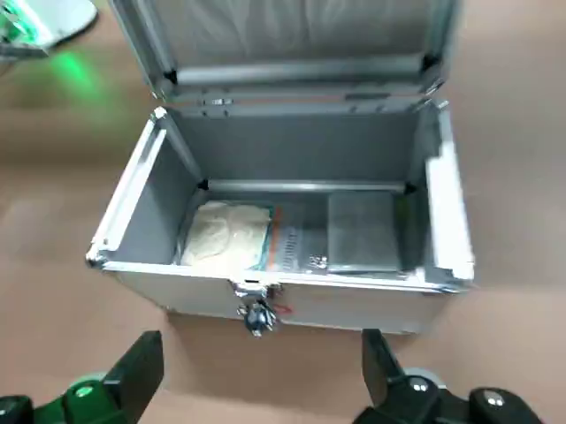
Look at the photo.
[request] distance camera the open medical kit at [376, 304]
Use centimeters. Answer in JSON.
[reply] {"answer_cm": 23}
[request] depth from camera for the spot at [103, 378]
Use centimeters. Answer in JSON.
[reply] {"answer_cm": 11}
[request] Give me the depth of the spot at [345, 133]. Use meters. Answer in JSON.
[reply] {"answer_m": 0.31}
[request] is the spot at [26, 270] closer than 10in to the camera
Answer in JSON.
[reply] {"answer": false}
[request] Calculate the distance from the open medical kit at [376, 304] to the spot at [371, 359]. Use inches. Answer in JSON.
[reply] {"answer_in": 4}
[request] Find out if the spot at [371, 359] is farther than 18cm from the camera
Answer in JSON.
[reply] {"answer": false}
